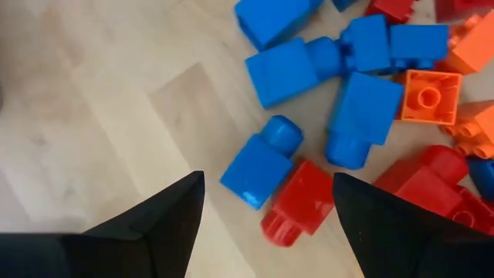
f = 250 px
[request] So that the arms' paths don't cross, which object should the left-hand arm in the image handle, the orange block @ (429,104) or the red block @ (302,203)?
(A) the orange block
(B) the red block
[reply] B
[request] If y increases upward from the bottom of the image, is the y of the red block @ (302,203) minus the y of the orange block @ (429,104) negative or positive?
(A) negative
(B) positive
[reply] A
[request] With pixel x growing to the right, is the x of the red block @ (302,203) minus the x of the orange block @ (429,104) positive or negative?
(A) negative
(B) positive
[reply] A
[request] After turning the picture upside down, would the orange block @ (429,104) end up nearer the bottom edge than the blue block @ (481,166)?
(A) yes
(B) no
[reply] A
